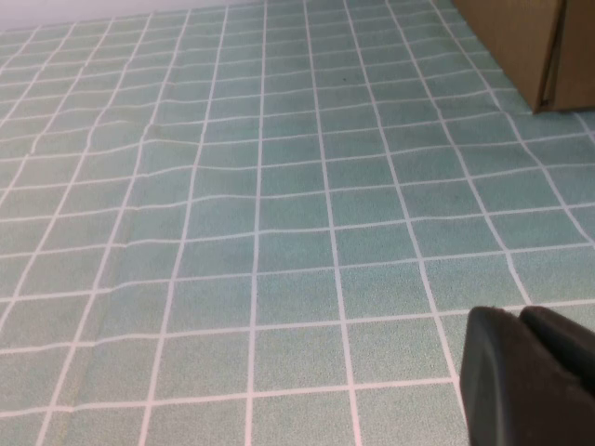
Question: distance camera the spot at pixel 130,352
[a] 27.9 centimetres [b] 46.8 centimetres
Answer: [a]

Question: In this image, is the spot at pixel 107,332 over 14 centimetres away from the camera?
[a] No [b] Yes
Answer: [b]

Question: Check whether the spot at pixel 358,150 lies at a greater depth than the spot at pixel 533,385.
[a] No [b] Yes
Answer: [b]

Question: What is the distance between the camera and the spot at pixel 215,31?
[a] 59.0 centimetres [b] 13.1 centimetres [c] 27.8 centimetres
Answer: [a]

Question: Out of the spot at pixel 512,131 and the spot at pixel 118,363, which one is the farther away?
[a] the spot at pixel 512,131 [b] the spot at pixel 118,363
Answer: [a]

